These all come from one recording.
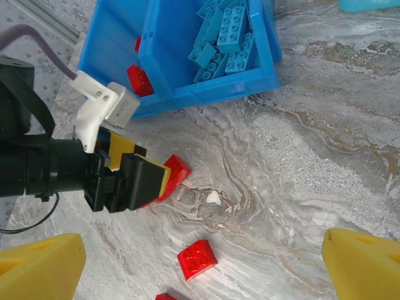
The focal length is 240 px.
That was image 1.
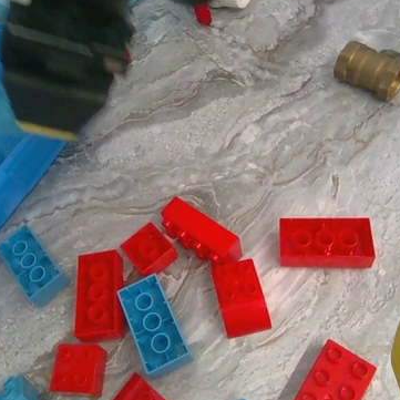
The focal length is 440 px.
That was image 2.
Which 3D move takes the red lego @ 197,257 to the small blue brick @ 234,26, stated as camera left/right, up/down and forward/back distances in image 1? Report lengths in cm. right 5, up 30, forward 5
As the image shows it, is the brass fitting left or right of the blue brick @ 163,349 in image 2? right
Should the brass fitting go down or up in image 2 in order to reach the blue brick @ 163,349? down
